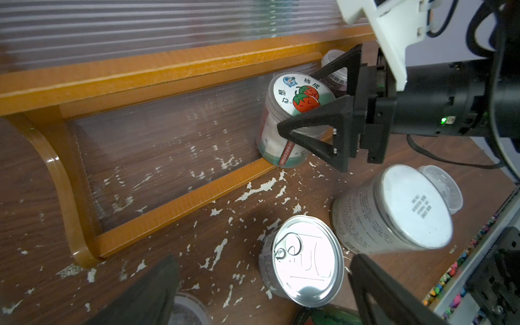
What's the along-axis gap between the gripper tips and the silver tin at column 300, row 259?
5.4 centimeters
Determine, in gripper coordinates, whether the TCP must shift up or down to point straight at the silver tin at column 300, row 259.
down
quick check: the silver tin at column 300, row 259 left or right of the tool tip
right
